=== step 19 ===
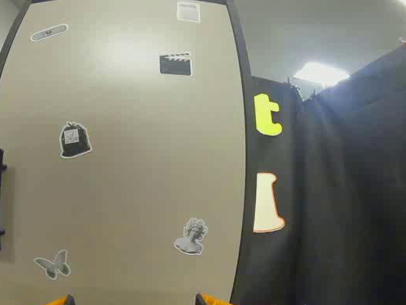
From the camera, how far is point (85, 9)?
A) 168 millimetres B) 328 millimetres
B) 328 millimetres
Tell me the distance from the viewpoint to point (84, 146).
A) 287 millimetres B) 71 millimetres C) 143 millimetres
A) 287 millimetres
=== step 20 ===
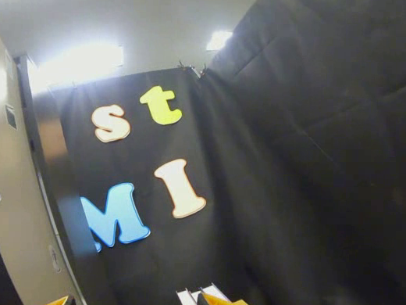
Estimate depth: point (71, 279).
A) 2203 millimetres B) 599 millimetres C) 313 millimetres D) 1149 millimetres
C) 313 millimetres
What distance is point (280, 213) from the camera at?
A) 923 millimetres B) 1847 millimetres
A) 923 millimetres
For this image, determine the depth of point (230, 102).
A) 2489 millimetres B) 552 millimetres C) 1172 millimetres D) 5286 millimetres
C) 1172 millimetres
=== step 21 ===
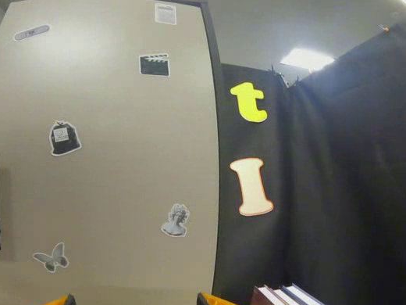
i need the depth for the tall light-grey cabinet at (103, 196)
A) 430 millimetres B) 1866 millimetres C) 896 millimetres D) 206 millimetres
D) 206 millimetres
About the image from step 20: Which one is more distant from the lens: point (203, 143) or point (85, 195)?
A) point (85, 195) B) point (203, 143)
B) point (203, 143)
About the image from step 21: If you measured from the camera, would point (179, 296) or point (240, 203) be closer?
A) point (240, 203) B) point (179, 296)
B) point (179, 296)
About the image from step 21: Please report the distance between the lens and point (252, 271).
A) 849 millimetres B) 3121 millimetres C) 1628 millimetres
A) 849 millimetres
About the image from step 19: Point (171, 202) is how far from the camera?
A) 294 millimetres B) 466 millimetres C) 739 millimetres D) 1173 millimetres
A) 294 millimetres
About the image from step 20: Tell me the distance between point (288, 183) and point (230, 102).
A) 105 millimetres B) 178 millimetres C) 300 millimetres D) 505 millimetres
D) 505 millimetres
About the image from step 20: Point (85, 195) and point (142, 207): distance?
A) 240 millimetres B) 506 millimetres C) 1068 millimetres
A) 240 millimetres
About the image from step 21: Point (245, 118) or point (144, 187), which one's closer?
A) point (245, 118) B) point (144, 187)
B) point (144, 187)
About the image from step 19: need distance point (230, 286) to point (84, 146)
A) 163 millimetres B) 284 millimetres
B) 284 millimetres
